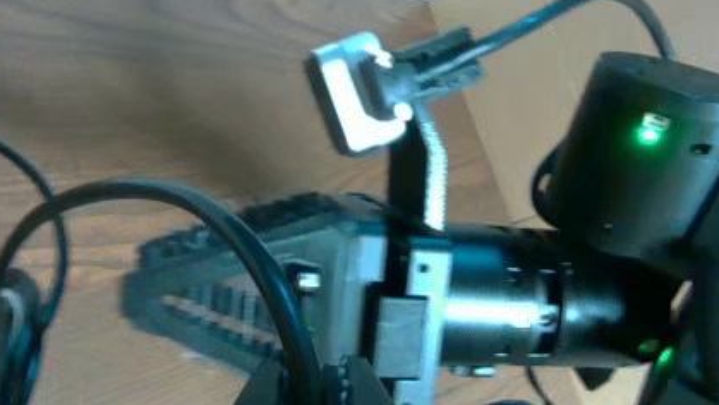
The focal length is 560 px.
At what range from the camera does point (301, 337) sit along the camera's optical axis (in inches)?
3.41

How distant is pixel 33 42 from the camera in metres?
0.437

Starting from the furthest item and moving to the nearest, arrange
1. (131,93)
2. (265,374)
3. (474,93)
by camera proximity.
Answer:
(474,93) > (131,93) > (265,374)

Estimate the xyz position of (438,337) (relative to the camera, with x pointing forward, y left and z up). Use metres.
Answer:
(0.189, -0.026, -0.045)

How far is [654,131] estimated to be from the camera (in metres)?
0.179

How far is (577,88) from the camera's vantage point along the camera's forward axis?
0.840 metres

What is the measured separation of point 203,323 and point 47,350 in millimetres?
257

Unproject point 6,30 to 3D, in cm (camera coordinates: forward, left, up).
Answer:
(42.3, 28.5, 13.9)

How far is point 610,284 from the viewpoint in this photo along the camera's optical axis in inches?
8.51

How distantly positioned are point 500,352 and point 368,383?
141 mm

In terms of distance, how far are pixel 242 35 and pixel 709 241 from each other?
533 millimetres

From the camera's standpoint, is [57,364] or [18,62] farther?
[18,62]

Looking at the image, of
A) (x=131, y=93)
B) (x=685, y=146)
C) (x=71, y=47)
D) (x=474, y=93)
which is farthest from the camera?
(x=474, y=93)

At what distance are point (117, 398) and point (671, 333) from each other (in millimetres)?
359

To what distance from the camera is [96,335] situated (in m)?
0.401

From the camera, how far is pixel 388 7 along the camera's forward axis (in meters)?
0.869

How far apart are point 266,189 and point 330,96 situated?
384 millimetres

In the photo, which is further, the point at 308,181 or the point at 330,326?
the point at 308,181

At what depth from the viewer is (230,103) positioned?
0.571 m

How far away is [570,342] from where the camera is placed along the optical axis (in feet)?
0.699

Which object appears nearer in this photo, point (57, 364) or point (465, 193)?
point (57, 364)

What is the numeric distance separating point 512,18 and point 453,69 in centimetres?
74.9

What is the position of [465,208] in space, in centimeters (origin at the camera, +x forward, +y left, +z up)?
(83.7, -15.4, -0.9)
